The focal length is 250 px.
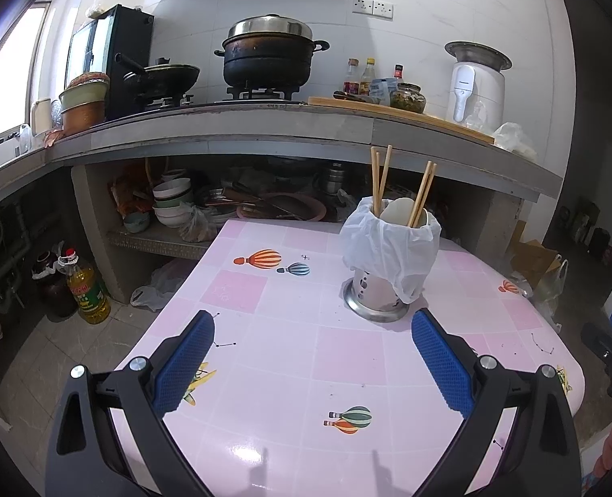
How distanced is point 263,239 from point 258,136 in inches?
8.90

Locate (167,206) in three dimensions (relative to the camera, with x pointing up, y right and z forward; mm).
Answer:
(143, -477, 749)

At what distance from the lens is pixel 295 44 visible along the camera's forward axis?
1.656 ft

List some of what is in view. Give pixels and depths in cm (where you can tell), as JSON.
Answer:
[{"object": "oil bottle", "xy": [86, 290]}, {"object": "pink table", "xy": [295, 350], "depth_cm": 32.1}, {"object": "holder", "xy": [378, 298], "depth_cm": 36.6}]

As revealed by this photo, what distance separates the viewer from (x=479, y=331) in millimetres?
345

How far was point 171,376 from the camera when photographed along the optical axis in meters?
0.070

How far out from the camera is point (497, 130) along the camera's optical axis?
46.0cm

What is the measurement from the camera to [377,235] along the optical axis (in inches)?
12.30

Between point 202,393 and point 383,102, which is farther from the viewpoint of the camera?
point 383,102

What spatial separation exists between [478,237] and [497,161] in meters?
0.239

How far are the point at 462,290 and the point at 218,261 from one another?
513 mm

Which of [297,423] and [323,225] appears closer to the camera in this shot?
[297,423]

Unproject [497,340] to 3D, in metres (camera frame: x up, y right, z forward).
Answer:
(-0.168, 0.342, 0.323)

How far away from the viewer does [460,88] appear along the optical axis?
1.918 ft

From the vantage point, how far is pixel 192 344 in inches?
3.55

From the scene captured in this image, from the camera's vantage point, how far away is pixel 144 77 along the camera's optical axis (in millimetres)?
513

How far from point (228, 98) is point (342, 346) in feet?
3.506

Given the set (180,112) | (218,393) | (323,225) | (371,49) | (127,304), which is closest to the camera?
(218,393)
